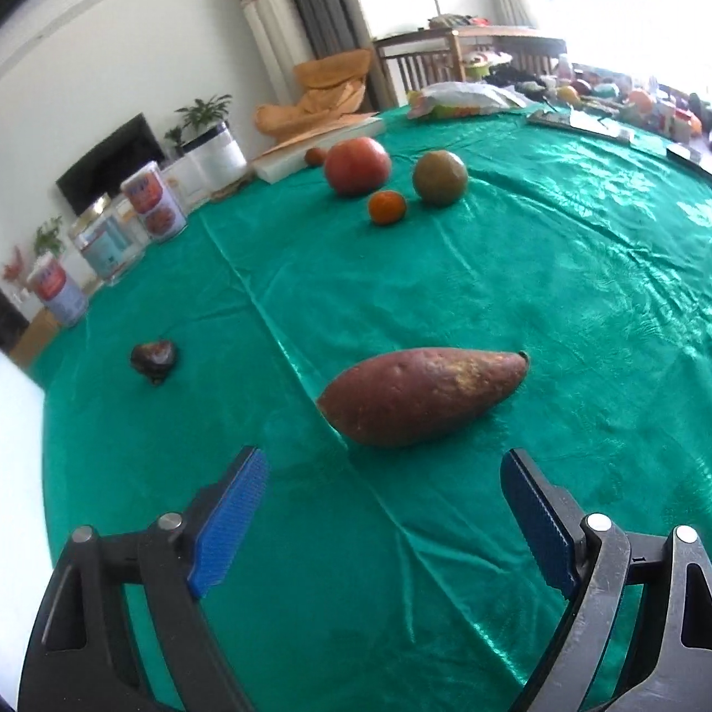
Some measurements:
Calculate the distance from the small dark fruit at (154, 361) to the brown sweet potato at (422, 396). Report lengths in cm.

19.9 cm

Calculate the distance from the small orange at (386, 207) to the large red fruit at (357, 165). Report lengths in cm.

7.2 cm

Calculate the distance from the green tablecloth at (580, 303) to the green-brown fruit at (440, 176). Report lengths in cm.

15.5 cm

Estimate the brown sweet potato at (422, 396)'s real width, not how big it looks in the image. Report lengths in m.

0.037 m

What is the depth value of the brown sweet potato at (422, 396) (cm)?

12.8 cm

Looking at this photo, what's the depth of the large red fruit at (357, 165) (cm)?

28.4 cm

